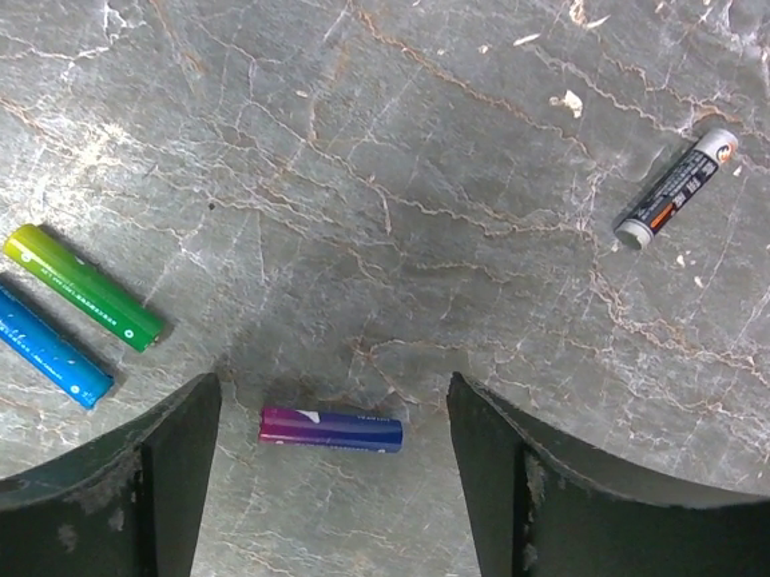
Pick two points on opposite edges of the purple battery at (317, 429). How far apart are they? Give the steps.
Real span ≈ 4.2 cm
Edges: (261, 424), (401, 437)
Apparent span = sqrt((401 - 261)^2 + (437 - 424)^2) = 141 px
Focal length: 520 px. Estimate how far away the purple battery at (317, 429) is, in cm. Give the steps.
Distance from the camera = focal length * real span / apparent span = 520 * 4.2 / 141 = 15.5 cm
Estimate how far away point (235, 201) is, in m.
0.144
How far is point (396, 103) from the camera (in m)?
0.146
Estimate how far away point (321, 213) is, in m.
0.149
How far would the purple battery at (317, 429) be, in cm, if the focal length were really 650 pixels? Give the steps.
Distance from the camera = focal length * real span / apparent span = 650 * 4.2 / 141 = 19.4 cm
